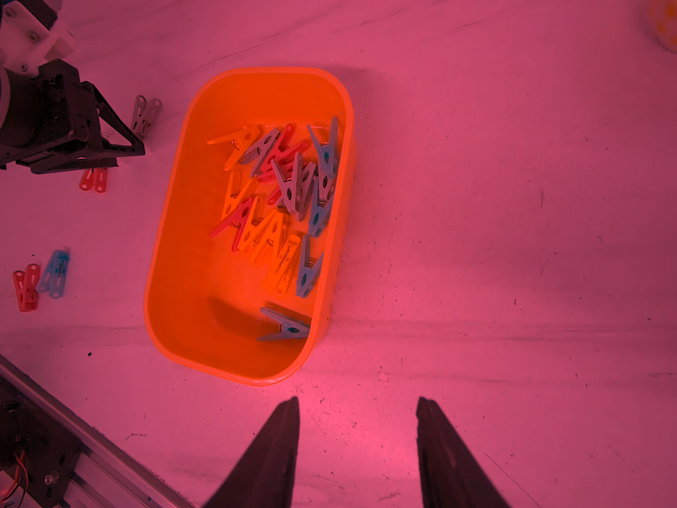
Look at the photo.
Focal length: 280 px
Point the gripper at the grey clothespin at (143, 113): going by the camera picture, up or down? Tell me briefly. In the picture, up.
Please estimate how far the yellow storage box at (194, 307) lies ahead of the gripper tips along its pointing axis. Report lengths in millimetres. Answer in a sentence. It's 175 millimeters.
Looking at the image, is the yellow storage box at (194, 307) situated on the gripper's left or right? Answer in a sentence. That's left.
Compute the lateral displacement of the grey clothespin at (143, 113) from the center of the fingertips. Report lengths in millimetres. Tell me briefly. Close to 281 millimeters to the left.
